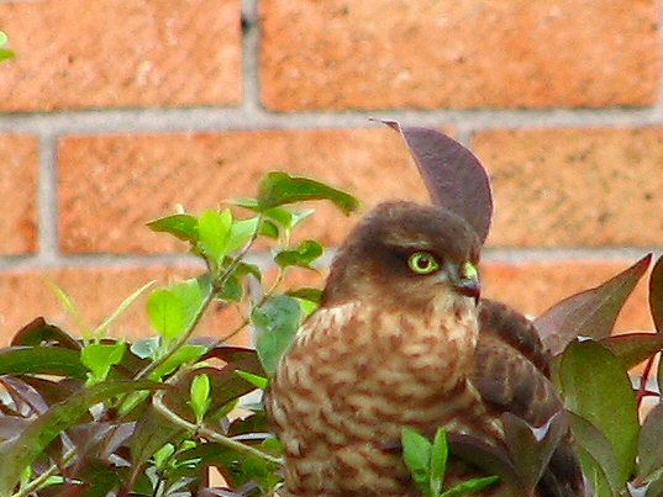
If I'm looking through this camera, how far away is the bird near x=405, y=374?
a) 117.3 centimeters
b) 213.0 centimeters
a) 117.3 centimeters
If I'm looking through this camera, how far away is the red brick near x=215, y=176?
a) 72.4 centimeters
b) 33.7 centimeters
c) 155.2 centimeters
c) 155.2 centimeters
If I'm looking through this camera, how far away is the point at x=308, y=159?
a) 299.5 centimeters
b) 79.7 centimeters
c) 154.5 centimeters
c) 154.5 centimeters
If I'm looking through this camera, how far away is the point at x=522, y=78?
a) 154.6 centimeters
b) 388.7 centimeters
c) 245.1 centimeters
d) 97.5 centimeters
a) 154.6 centimeters
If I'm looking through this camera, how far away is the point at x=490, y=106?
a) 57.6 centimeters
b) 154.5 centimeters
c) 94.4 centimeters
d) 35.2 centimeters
b) 154.5 centimeters
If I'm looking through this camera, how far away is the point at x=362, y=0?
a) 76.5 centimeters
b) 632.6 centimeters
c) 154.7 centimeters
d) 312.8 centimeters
c) 154.7 centimeters
